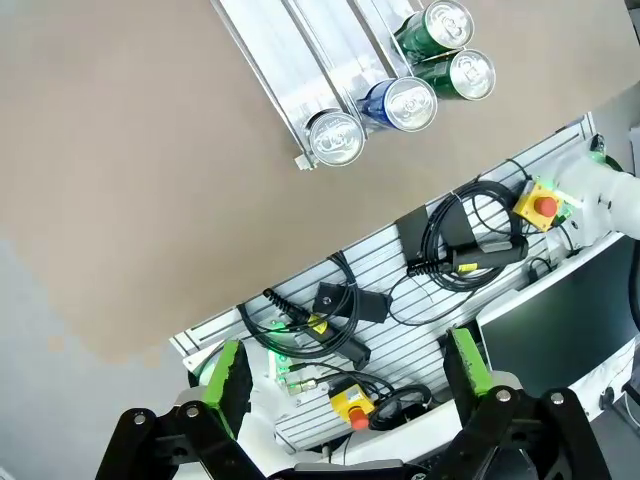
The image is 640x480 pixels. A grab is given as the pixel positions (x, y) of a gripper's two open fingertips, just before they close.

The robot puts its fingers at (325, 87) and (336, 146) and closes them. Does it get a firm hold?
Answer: No

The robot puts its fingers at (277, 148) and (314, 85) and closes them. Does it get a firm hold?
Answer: No

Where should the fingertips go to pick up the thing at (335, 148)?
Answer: [[316, 168], [350, 105]]

